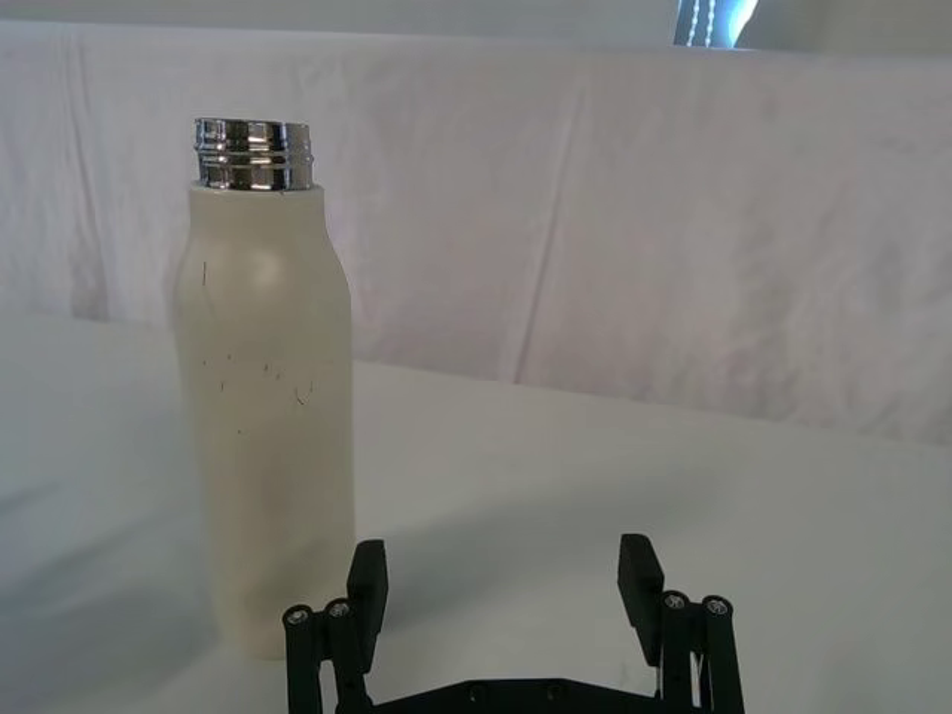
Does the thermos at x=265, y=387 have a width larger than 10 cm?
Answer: nope
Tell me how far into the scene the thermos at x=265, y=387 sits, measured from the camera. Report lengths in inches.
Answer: 8.4 in
